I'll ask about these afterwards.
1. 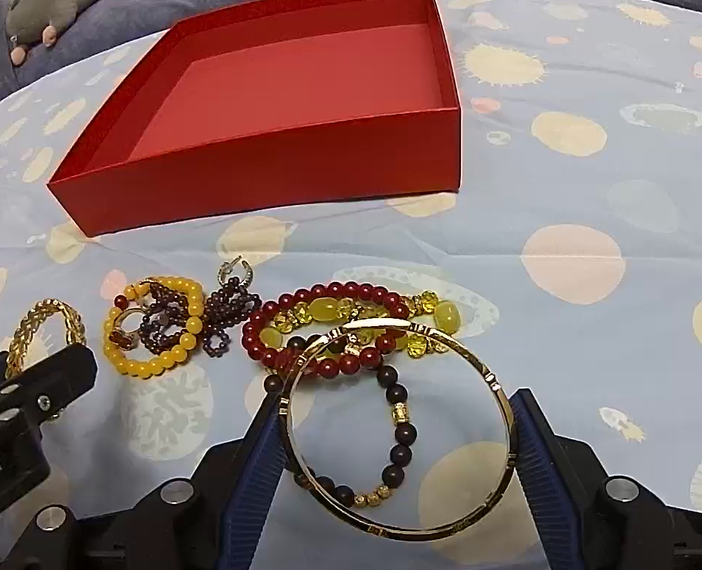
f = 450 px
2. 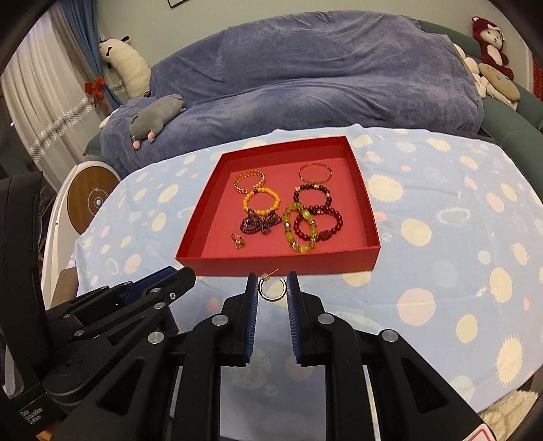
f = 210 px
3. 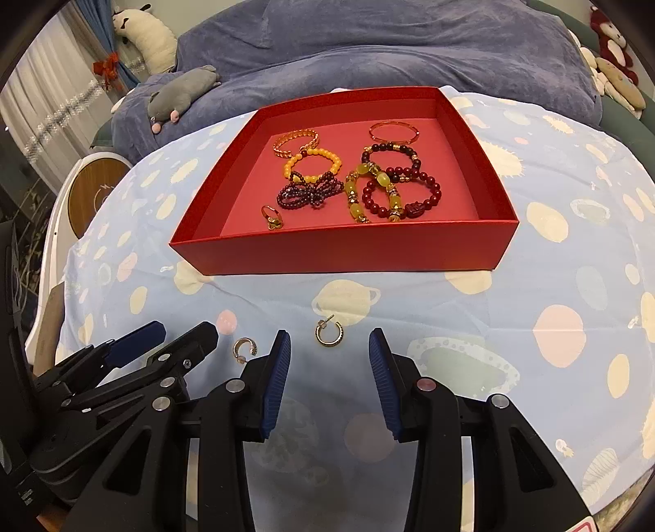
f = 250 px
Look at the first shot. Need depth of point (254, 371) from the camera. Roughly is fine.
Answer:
19 cm
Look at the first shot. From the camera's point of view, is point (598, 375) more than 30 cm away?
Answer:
no
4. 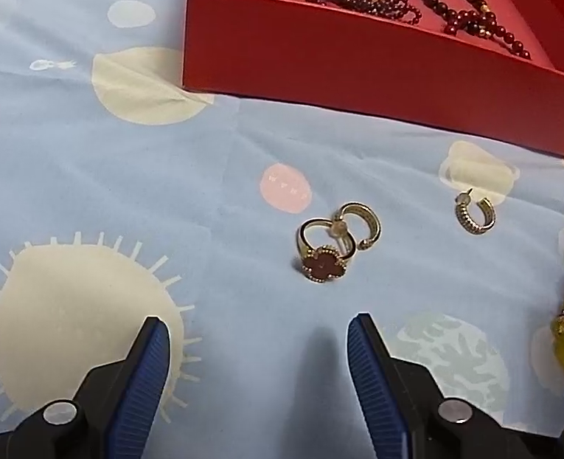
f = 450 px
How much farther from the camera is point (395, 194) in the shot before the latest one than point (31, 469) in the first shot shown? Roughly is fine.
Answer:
10 cm
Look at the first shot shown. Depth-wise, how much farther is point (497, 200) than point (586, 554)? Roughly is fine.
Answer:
16 cm
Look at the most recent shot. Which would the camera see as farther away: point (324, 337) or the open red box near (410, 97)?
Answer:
the open red box near (410, 97)
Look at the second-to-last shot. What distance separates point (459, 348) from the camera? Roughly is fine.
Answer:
13 cm
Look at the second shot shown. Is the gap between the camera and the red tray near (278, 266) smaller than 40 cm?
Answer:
yes
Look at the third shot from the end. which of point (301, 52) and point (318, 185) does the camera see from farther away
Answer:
point (301, 52)
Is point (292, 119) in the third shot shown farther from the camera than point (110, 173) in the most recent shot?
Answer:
yes
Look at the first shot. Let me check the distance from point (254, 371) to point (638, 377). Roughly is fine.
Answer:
16 cm
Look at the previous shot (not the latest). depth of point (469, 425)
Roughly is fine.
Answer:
6 cm
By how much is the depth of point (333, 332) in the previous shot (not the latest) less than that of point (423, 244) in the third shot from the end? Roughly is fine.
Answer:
6 cm
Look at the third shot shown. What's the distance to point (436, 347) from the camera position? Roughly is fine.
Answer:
14 cm
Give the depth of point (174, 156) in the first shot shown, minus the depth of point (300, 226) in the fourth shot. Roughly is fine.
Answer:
6 cm
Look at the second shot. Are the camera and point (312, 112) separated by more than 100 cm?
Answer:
no
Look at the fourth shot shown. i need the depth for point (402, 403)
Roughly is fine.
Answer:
8 cm
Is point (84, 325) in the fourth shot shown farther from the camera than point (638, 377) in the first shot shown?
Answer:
no
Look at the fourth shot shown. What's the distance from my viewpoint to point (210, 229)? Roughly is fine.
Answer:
15 cm
